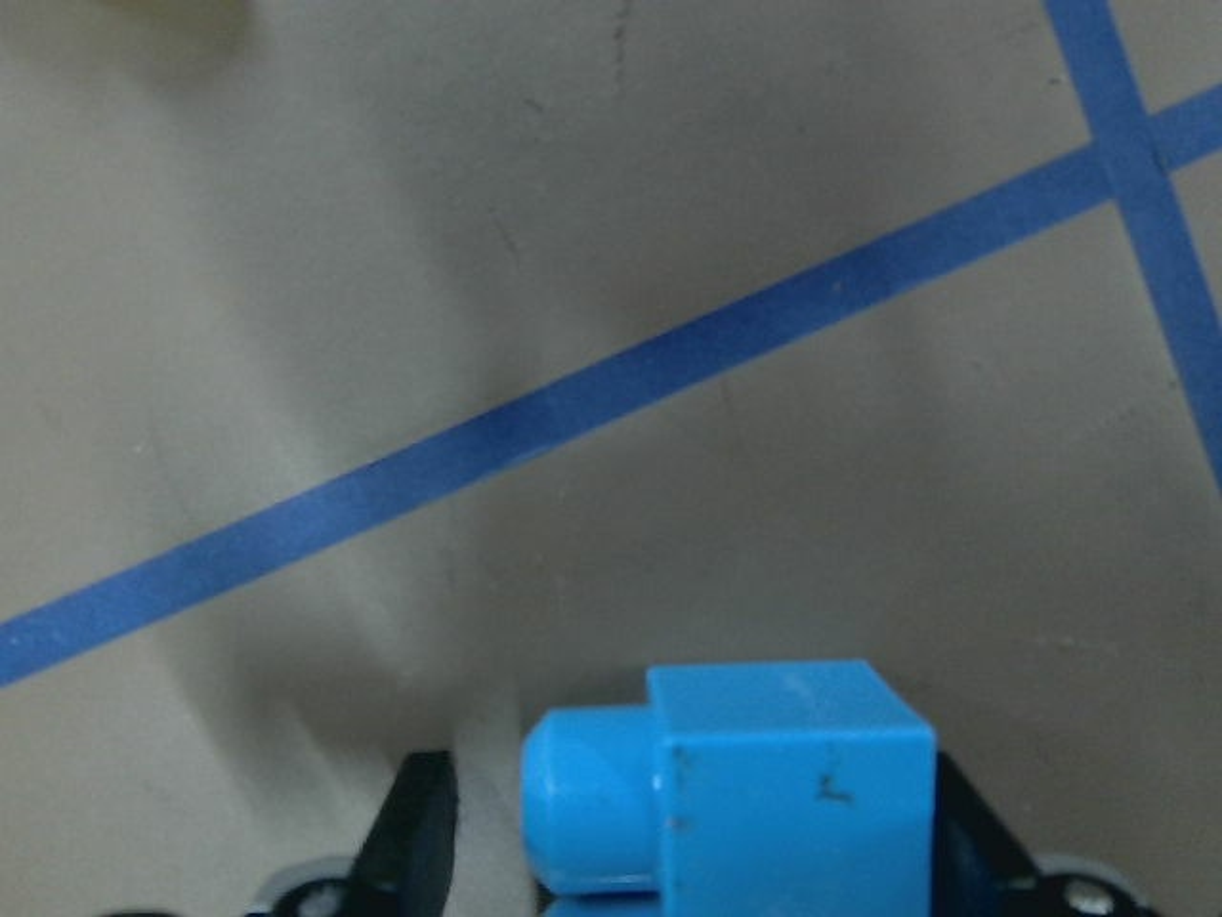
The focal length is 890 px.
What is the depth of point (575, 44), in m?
0.141
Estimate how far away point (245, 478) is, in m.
0.146
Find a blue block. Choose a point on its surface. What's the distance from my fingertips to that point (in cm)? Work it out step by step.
Where the fingertips would meet: pixel (684, 779), depth: about 16.0 cm
Blue block: pixel (766, 788), depth: about 12.1 cm
Forward = object depth - fingertip depth = 12.1 - 16.0 = -3.9 cm
Right of the fingertips: about 0.8 cm
Down from the fingertips: about -1.3 cm
Distance = sqrt(forward^2 + right^2 + down^2) = sqrt((-3.9)^2 + 0.8^2 + (-1.3)^2) = 4.2 cm
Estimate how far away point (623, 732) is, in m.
0.133
